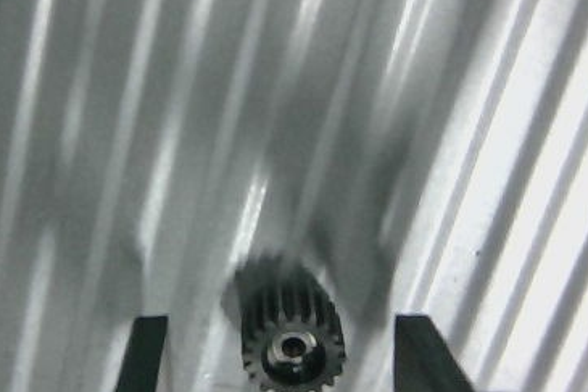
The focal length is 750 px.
What's the distance from my viewpoint to the small bearing gear at x=285, y=342? I need it in m. Digits only.
Answer:
0.16
